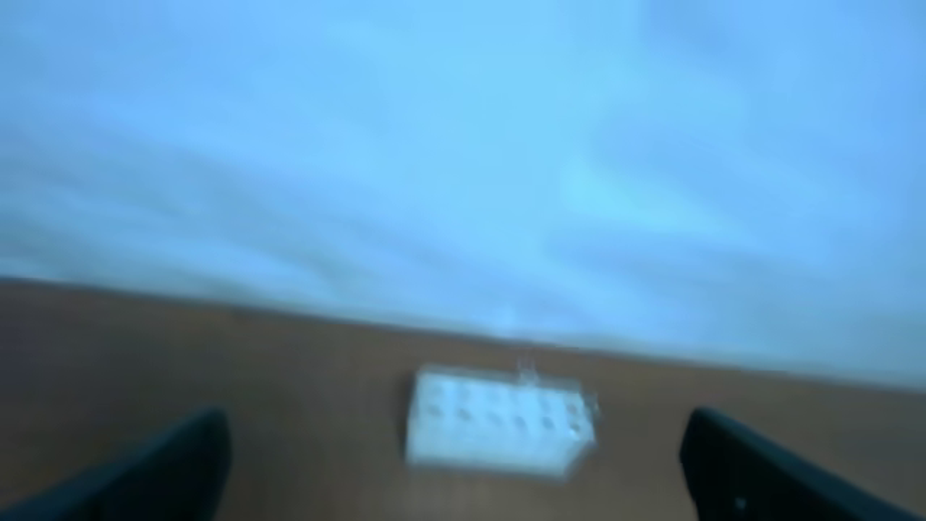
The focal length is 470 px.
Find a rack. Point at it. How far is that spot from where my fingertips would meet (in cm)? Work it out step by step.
Where the fingertips would meet: at (454, 434), depth: about 9.7 cm
Rack: at (498, 420), depth: about 45.7 cm
Ahead = object depth - fingertip depth = 45.7 - 9.7 = 36.0 cm
Right of the fingertips: about 4.3 cm
Down from the fingertips: about 11.9 cm
Total distance = sqrt(ahead^2 + right^2 + down^2) = sqrt(36.0^2 + 4.3^2 + 11.9^2) = 38.2 cm
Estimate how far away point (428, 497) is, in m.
0.472
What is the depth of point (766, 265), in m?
0.582
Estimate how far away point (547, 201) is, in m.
0.513
